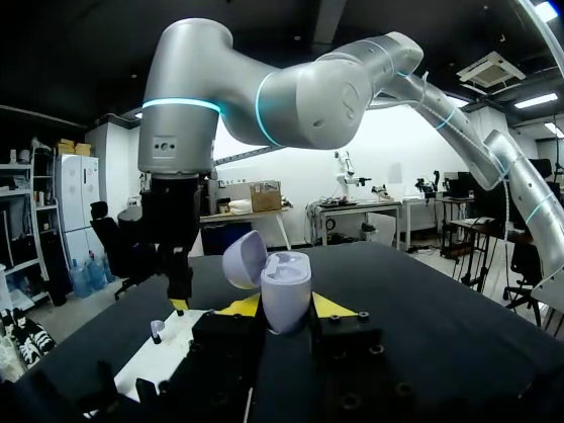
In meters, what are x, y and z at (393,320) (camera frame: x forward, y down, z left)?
(0.241, 0.152, -0.155)

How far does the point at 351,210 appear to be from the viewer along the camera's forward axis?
2.171 m

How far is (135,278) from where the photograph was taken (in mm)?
1929

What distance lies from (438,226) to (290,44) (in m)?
3.752

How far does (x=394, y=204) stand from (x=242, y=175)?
2.129 metres

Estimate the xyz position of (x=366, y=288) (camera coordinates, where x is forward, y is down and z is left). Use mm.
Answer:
(354, 143, -155)

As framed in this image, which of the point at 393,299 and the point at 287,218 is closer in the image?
the point at 393,299

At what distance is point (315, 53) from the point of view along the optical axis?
244.3 centimetres

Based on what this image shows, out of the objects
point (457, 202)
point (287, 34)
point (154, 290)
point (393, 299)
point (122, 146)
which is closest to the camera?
point (393, 299)

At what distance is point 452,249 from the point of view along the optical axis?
210.6 centimetres

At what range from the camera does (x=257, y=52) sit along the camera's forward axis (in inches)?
99.16

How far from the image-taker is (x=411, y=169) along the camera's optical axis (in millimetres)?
3005

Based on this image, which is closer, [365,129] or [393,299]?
[393,299]

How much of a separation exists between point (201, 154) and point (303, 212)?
9.581ft

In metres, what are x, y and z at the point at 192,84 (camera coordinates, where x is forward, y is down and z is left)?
(0.173, -0.127, 0.091)

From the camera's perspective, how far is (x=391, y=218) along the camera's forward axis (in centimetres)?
246.1

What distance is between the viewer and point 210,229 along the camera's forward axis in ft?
8.795

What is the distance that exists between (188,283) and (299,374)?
170 mm

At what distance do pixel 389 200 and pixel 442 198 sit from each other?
2.460 ft

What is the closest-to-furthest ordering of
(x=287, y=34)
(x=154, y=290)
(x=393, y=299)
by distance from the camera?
(x=393, y=299) → (x=154, y=290) → (x=287, y=34)

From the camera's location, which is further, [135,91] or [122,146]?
[122,146]

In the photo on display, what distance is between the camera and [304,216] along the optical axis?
10.186 feet

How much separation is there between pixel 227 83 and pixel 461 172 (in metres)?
4.237
